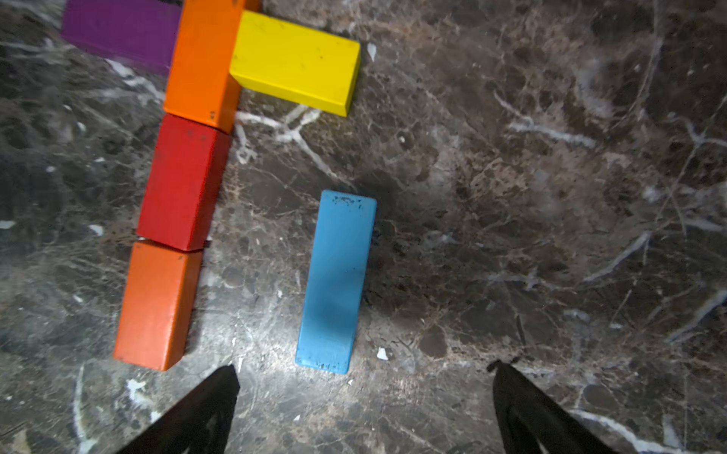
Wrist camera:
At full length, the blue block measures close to 8.6cm.
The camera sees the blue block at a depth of 13.1cm.
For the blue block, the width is 2.8cm.
